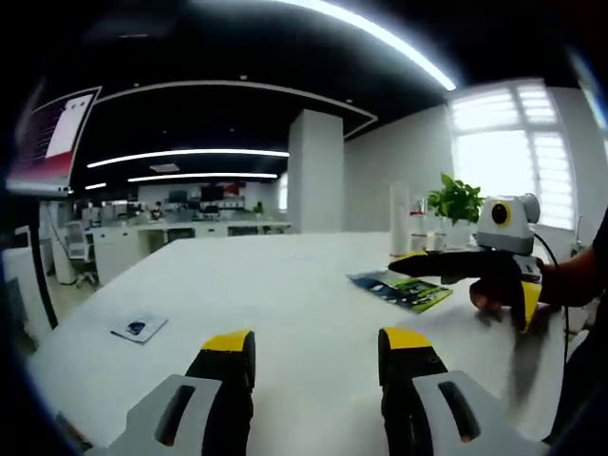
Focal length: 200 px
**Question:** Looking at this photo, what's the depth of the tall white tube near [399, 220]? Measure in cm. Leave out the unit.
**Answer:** 39.8

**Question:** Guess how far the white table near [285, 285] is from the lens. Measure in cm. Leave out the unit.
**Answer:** 32.7

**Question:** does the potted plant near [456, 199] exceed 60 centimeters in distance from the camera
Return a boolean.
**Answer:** True

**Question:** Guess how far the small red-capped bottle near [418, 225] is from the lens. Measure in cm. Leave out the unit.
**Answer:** 36.0

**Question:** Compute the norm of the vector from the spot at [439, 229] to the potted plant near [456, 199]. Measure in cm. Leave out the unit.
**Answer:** 67.8

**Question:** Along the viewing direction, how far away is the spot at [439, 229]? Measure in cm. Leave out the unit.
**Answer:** 39.1

